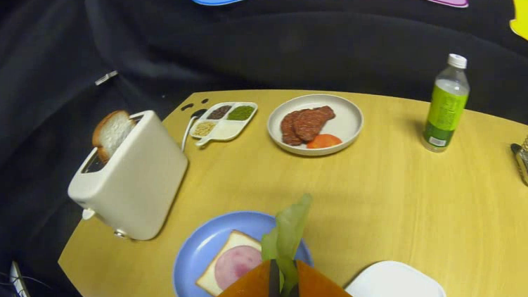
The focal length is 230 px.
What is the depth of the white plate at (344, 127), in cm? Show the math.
Actual size ≈ 20.3 cm
Edge pixels: (267, 125), (362, 125)
Apparent size = 362 - 267 = 95 px
Depth = focal length × actual size / apparent size = 230 × 20.3 / 95 = 49.1 cm
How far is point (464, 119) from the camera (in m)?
0.421
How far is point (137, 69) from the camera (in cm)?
70.3
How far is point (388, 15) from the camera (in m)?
0.382
